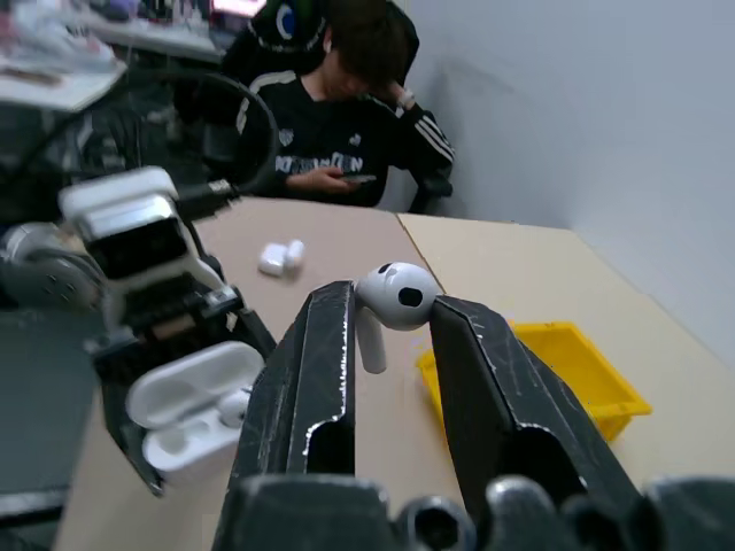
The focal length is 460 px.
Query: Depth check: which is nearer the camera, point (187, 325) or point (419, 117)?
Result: Point (187, 325).
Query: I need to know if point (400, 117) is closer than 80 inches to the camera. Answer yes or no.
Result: Yes.
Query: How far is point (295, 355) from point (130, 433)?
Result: 6.2 inches.
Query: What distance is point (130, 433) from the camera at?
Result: 7.4 inches.
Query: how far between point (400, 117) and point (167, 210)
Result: 39.5 inches.
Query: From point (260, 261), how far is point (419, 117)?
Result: 29.4 inches.
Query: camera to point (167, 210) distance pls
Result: 7.8 inches.
